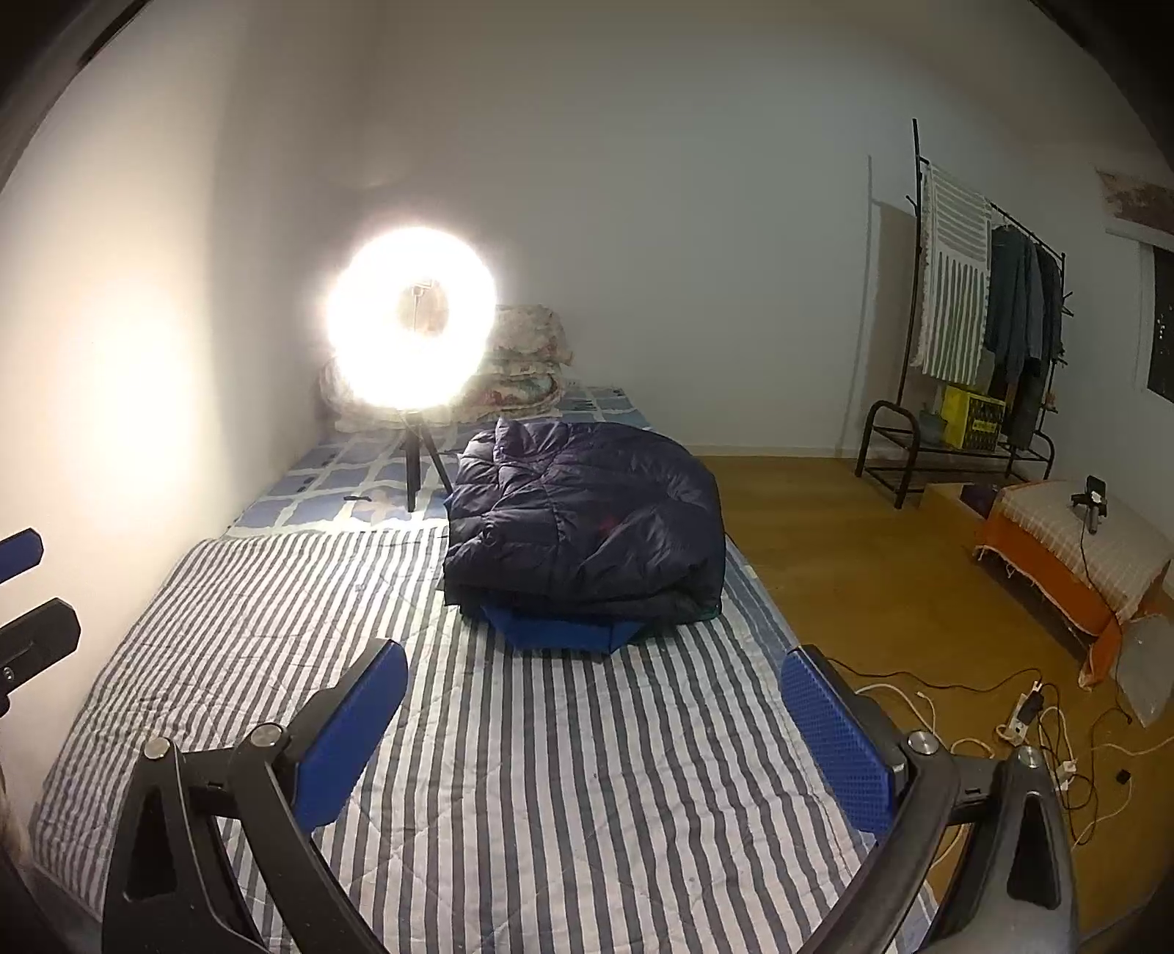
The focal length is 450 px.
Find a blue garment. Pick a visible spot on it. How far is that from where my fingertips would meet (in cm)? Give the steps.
Where the fingertips would meet: at (592, 628), depth ≈ 12.9 cm
Blue garment: at (565, 632), depth ≈ 45.6 cm
Ahead = object depth − fingertip depth = 45.6 − 12.9 = 32.7 cm
Right of the fingertips ≈ -2.6 cm
Down from the fingertips ≈ 9.6 cm
Total distance = √(ahead² + right² + down²) = √(32.7² + (-2.6)² + 9.6²) = 34.2 cm
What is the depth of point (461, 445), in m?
1.122
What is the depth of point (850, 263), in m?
1.681
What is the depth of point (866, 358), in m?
1.901
